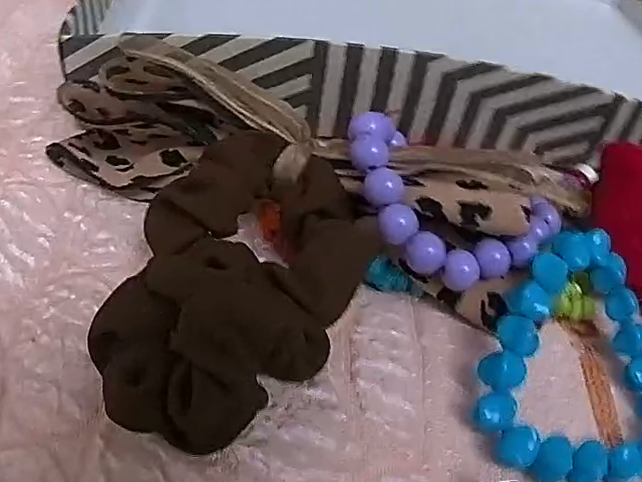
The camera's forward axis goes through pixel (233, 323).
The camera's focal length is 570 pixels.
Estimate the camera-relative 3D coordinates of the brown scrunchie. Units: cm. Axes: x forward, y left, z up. (10.2, 1.0, -0.3)
